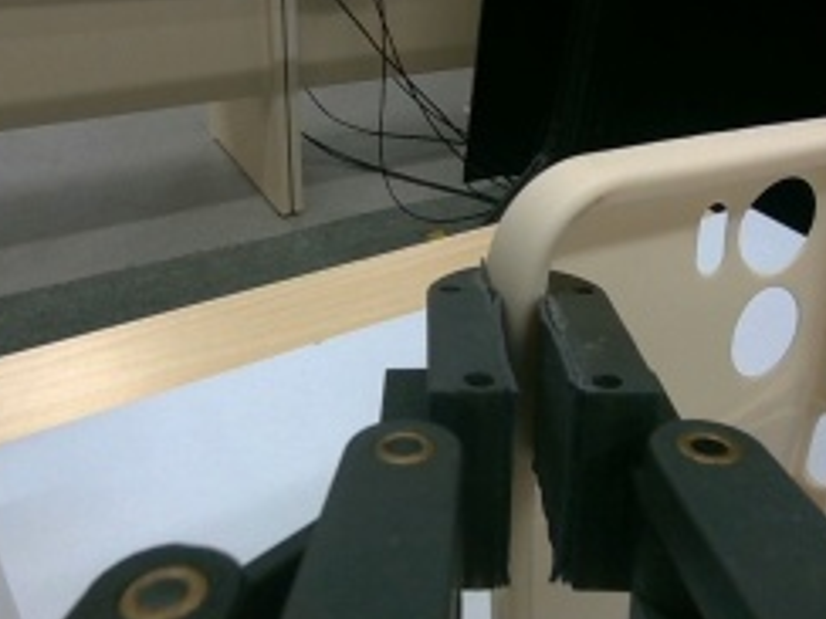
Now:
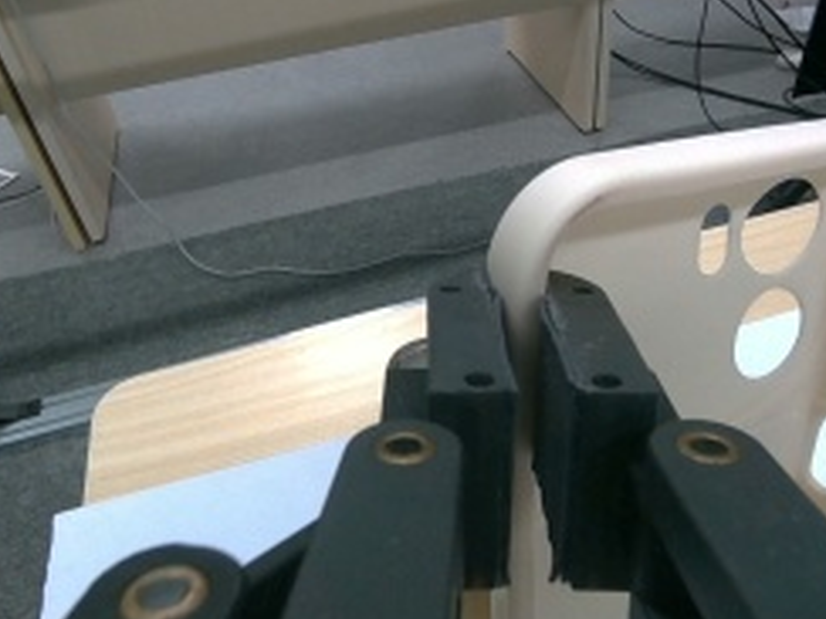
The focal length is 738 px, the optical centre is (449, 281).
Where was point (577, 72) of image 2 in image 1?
[272, 159]
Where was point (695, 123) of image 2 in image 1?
[385, 207]
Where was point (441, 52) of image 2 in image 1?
[146, 137]
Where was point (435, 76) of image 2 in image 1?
[136, 161]
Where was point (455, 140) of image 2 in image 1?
[151, 225]
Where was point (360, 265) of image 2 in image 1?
hidden
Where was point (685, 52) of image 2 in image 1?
[383, 142]
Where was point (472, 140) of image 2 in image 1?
[169, 224]
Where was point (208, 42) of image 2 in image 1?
out of view
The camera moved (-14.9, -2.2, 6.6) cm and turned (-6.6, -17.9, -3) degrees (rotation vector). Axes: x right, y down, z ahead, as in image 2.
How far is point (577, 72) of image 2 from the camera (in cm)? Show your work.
In image 1: (272, 159)
Lens distortion: small
With the camera's turn undone = (272, 159) rotated by (6.6, 17.9, 3) degrees = (513, 70)
Parallax in x = 513 - 577 = -64 px
Pixels from centre = 513 - 449 = 64 px
Depth = (focal length * move right - pixels from centre * move ahead) / parallax = (738 * (-14.9) - 64 * 6.6) / (-64) = (-10996.2 - 422.4) / (-64) = -11418.6 / (-64) = 178.4 cm
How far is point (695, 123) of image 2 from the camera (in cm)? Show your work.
In image 1: (385, 207)
Lens distortion: small
With the camera's turn undone = (385, 207) rotated by (6.6, 17.9, 3) degrees = (626, 119)
Parallax in x = 626 - 695 = -69 px
Pixels from centre = 626 - 449 = 177 px
Depth = (focal length * move right - pixels from centre * move ahead) / parallax = (738 * (-14.9) - 177 * 6.6) / (-69) = (-10996.2 - 1168.2) / (-69) = -12164.4 / (-69) = 176.3 cm
